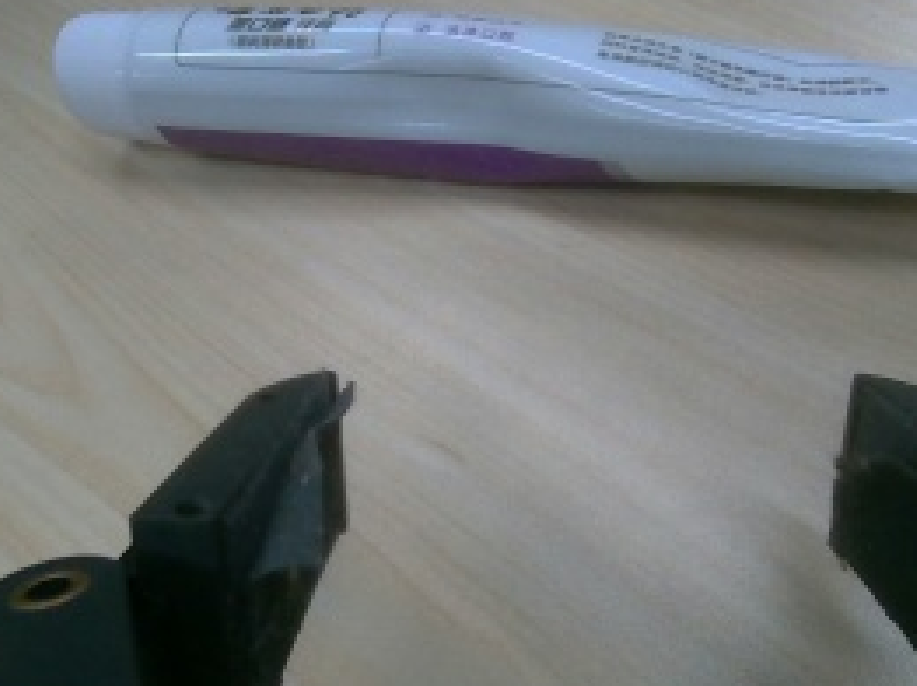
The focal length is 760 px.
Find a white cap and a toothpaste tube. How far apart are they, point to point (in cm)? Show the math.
White cap: at (92, 57), depth ≈ 16.2 cm
Toothpaste tube: at (456, 96), depth ≈ 14.9 cm
Offset in the image plane ≈ 8.0 cm
Depth offset = 16.2 - 14.9 = 1.3 cm
Total distance = √(offset in the image plane² + depth offset²) = √(8.0² + 1.3²) = 8.1 cm
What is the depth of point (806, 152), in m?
0.138
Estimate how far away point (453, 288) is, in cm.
15.5
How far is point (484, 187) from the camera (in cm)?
16.7
